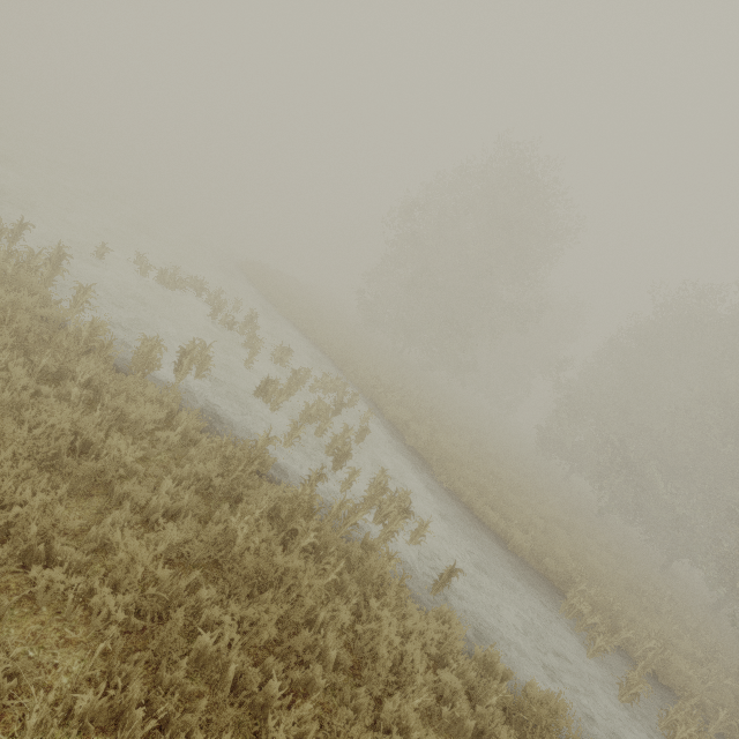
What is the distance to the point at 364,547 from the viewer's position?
602cm

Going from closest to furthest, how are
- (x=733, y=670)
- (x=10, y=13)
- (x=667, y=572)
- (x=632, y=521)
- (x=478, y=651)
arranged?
1. (x=478, y=651)
2. (x=733, y=670)
3. (x=667, y=572)
4. (x=632, y=521)
5. (x=10, y=13)

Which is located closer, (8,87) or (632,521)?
(632,521)

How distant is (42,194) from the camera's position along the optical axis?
46.5ft

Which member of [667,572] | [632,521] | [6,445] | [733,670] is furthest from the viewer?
[632,521]

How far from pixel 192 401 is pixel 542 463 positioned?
98.9 feet

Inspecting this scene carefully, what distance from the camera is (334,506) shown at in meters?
6.16

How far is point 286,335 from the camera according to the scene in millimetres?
17578

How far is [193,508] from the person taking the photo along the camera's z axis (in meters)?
4.69

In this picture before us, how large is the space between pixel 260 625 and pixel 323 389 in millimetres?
9363

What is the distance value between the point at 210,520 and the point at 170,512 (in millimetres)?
493

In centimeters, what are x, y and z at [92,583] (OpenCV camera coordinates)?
(-251, 194, 335)

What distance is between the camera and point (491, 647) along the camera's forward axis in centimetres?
593

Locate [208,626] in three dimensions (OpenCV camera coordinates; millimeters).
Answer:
(-1601, 2553, 3672)

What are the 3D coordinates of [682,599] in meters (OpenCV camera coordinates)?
(13.92, 10.23, 16.41)

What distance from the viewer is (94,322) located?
6781 millimetres

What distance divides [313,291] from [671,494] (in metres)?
33.5

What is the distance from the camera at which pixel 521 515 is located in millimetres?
12859

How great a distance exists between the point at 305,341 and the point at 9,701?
16.5 m

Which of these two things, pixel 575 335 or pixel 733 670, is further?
pixel 575 335

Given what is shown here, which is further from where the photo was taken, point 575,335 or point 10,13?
point 10,13

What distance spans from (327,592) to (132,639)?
86.7 inches
